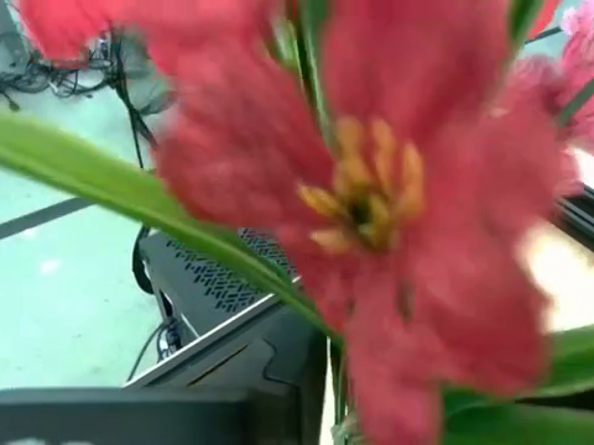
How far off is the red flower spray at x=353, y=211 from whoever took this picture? 0.071 metres
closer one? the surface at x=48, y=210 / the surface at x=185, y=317 the surface at x=185, y=317
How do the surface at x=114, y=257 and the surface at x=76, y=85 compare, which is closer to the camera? the surface at x=114, y=257
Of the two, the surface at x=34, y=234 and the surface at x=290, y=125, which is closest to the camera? the surface at x=290, y=125
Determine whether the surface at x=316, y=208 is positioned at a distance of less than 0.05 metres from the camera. no
